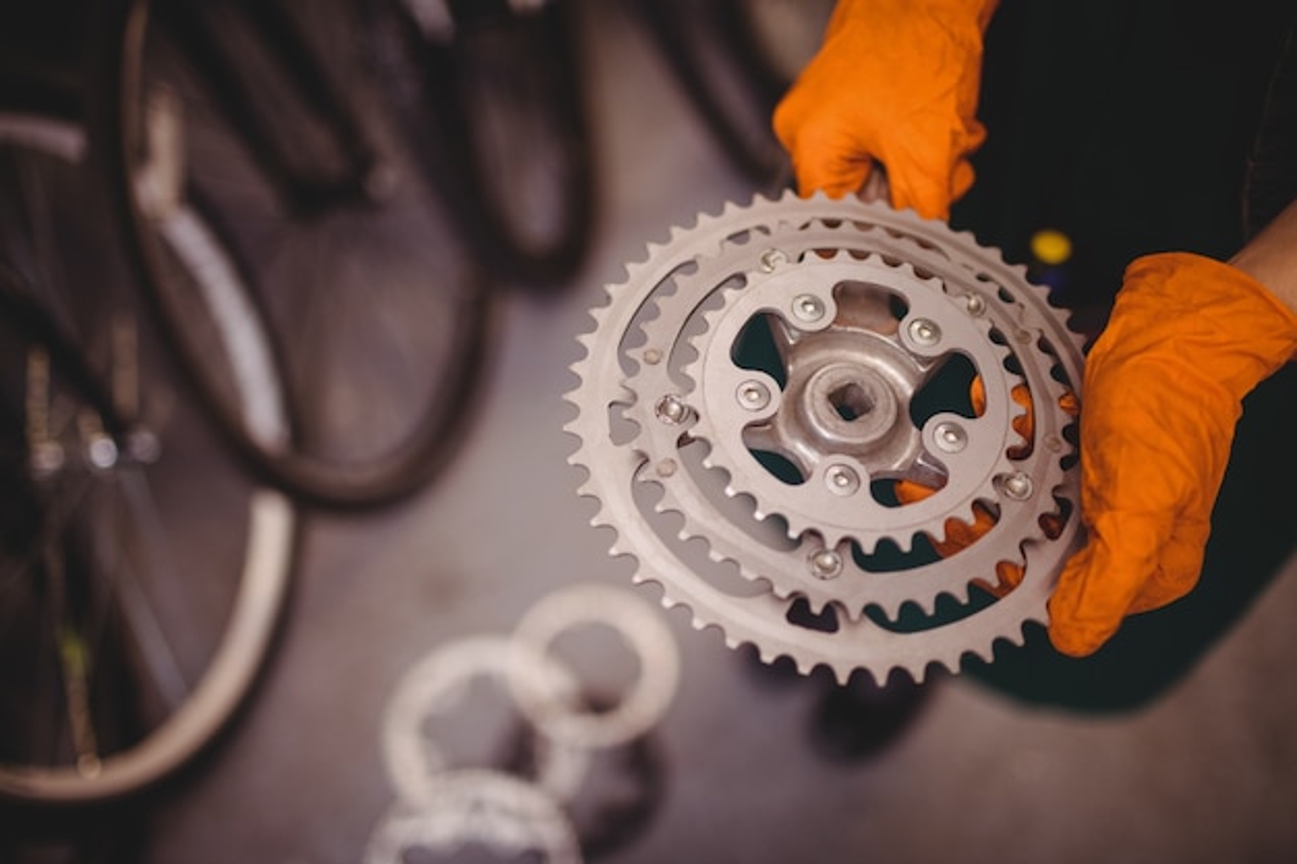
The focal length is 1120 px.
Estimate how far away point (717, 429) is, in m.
0.388
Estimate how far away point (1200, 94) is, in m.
0.532
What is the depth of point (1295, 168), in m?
0.464
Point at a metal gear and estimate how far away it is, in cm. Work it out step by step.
Pixel: (836, 434)
Opposite edges: (591, 313), (1072, 550)
Size in the image = √((1072 − 591)² + (550 − 313)²) = 536 px
Real size ≈ 19.3 cm
Distance = focal length × real size / size in the image = 1120 × 19.3 / 536 = 40.3 cm
